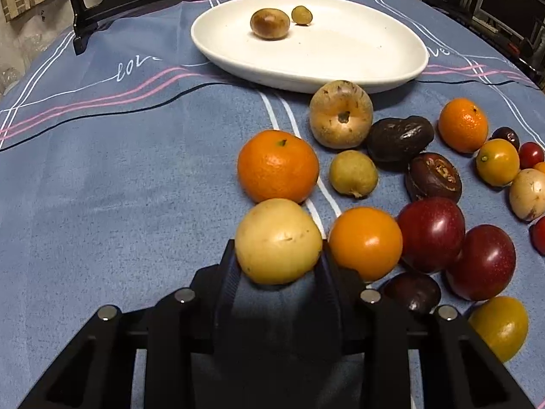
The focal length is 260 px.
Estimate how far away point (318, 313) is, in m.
0.113
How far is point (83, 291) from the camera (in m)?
0.109
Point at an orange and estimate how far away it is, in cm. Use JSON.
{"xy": [365, 243], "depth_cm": 10.4}
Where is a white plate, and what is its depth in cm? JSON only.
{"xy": [362, 48], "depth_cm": 26.8}
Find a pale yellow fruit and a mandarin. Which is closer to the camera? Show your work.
Pale yellow fruit: pixel (279, 240), depth ≈ 9.9 cm
Mandarin: pixel (277, 166), depth ≈ 12.8 cm
Depths: 9.9 < 12.8
Answer: pale yellow fruit
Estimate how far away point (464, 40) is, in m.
0.340
